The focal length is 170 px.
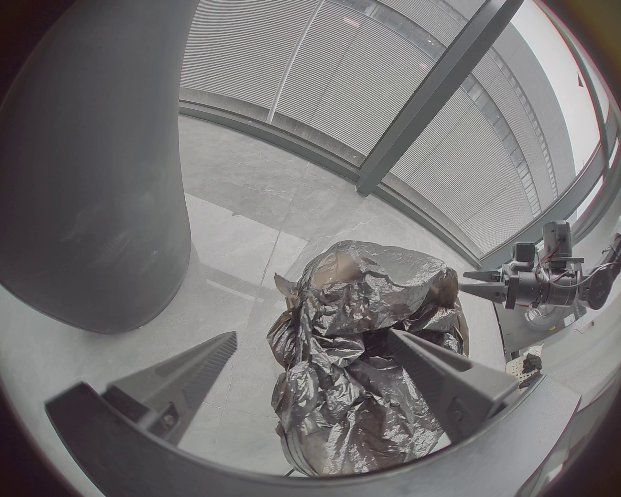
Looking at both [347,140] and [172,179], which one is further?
[347,140]

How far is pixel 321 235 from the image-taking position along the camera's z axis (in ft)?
1.689

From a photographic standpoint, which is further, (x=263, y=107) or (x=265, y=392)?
(x=263, y=107)

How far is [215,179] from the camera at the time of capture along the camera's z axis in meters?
0.458

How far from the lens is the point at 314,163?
770mm

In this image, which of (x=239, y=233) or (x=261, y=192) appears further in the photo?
(x=261, y=192)

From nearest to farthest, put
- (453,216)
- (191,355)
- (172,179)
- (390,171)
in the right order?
(191,355) → (172,179) → (390,171) → (453,216)

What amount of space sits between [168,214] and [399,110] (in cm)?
91.3

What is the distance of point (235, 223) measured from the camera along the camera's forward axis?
1.345 ft

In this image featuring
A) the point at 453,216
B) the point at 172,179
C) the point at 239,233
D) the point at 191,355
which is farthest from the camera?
the point at 453,216

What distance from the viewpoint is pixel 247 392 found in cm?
23.2

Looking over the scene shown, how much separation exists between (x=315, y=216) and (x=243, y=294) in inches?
13.28

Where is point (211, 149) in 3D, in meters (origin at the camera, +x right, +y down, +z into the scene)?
(-0.385, -0.386, 0.529)

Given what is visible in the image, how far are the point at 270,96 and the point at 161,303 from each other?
90.2cm

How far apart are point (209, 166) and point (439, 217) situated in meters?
1.315

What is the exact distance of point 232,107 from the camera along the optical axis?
0.649m

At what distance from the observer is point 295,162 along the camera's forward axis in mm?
699

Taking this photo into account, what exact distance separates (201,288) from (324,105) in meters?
0.852

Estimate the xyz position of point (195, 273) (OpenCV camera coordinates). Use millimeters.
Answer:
(-240, 51, 305)

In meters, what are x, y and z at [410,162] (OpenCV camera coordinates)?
(0.517, -0.452, 0.731)

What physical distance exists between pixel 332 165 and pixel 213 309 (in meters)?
0.785

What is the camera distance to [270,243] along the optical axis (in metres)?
0.424

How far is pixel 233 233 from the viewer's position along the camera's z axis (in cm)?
39.2
